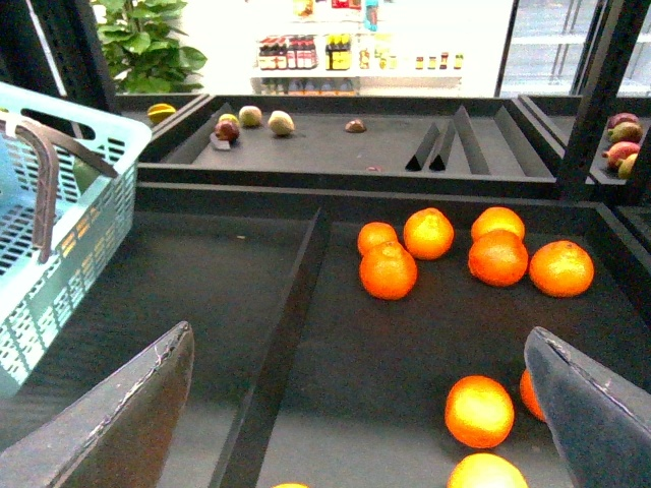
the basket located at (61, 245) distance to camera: 44 centimeters.
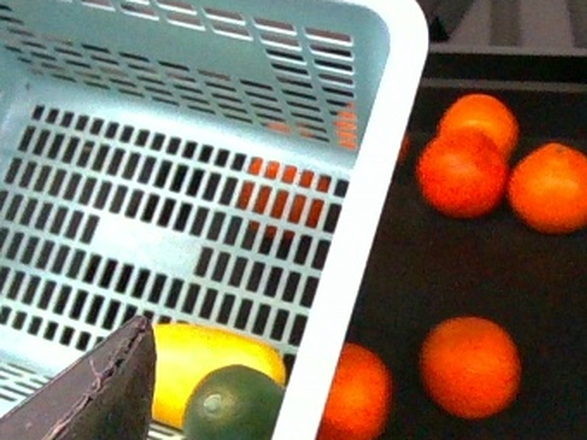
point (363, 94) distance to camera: 41 centimeters.
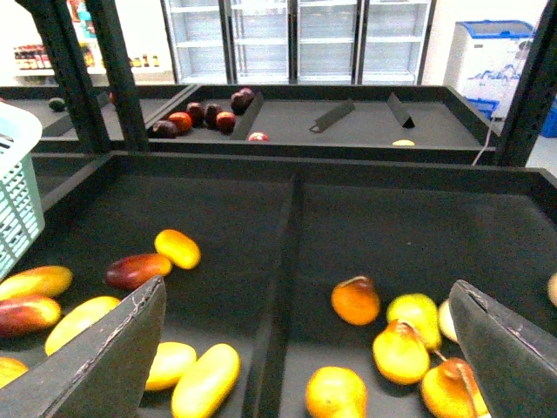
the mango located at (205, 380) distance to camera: 45 centimeters.
